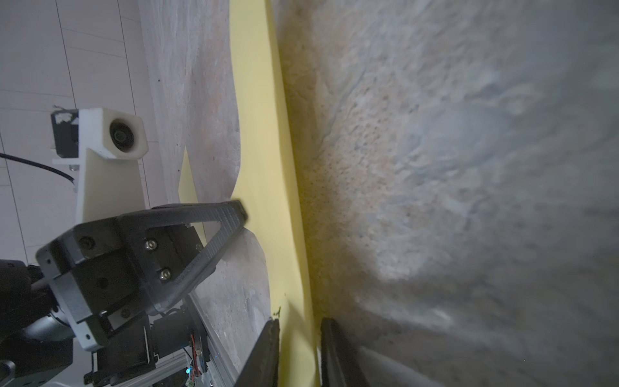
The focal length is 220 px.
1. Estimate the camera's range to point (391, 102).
61 mm
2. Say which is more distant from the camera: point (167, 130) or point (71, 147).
point (167, 130)
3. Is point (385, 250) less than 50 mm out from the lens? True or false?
false
